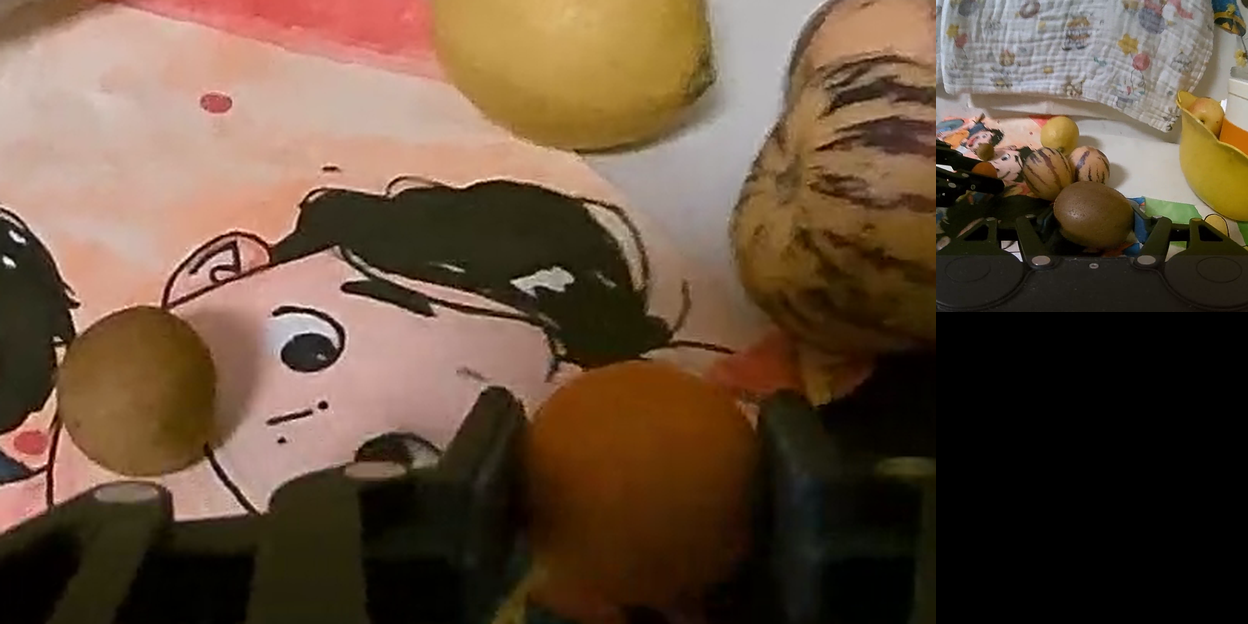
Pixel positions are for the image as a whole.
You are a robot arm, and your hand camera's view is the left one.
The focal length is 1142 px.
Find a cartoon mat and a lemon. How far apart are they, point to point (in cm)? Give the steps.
Cartoon mat: at (16, 187), depth ≈ 21.7 cm
Lemon: at (572, 15), depth ≈ 22.3 cm
Offset across the image ≈ 12.5 cm
Depth offset = 22.3 − 21.7 = 0.6 cm
Total distance = √(offset across the image² + depth offset²) = √(12.5² + 0.6²) = 12.5 cm
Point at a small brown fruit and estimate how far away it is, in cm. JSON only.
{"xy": [139, 391], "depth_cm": 16.3}
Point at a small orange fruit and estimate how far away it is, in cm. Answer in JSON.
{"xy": [638, 457], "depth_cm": 13.7}
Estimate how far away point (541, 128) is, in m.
0.237
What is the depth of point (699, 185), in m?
0.243
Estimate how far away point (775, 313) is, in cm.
19.4
